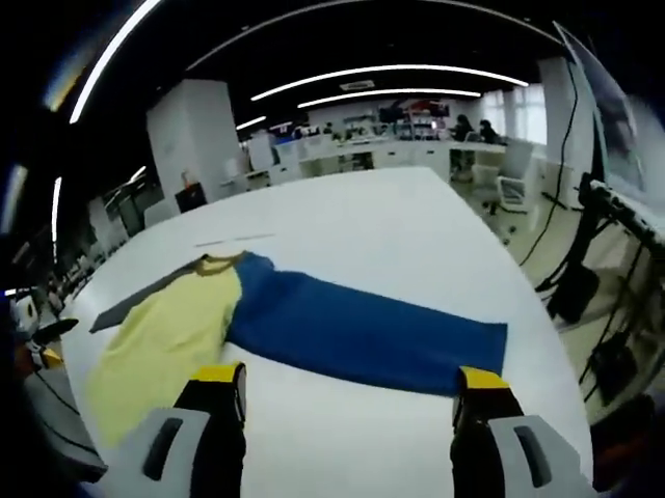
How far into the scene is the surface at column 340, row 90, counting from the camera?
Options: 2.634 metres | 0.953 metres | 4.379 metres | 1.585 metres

4.379 metres

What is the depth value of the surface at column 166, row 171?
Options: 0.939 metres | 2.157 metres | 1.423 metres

2.157 metres

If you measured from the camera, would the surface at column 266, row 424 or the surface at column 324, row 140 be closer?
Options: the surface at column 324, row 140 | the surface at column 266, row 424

the surface at column 266, row 424

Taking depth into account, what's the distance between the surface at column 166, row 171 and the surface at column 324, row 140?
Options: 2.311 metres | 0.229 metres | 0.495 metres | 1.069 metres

2.311 metres

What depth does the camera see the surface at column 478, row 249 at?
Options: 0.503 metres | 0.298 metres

0.298 metres

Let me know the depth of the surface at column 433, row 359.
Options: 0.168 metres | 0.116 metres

0.168 metres

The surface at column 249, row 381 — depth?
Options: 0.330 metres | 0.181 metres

0.181 metres

